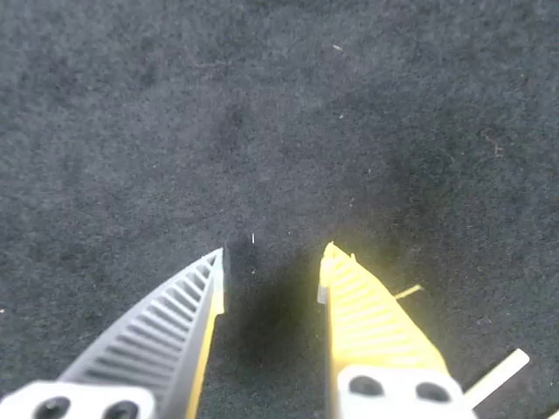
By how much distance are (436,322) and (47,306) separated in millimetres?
136

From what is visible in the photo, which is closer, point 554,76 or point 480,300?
point 554,76

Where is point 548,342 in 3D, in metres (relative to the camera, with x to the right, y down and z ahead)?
(0.110, 0.055, 0.156)

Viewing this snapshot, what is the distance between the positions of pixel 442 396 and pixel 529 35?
109 millimetres

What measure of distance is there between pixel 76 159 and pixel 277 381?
0.10m

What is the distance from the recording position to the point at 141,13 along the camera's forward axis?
0.357ft

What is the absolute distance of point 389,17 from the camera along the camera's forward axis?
11.5cm

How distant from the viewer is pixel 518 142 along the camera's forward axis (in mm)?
130

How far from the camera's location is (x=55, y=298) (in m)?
0.13

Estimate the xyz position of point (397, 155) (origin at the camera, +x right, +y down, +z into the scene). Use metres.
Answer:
(0.041, -0.015, 0.127)

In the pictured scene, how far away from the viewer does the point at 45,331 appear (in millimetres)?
134

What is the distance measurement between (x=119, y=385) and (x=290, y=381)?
0.09 meters

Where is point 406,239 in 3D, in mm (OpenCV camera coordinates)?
(47, 12, 136)

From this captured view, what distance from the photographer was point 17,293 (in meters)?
0.13

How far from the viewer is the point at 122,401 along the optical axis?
0.07 meters

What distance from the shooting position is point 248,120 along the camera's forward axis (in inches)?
4.71

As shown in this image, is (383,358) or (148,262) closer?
(383,358)

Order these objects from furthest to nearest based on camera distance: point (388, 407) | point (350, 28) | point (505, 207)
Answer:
point (505, 207) > point (350, 28) > point (388, 407)

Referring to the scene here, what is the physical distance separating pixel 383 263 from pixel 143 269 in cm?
8.1

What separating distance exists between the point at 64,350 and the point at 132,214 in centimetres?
5.5

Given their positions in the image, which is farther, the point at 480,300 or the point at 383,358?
the point at 480,300

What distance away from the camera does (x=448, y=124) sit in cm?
12.6

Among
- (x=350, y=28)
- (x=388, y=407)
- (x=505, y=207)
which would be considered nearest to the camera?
(x=388, y=407)
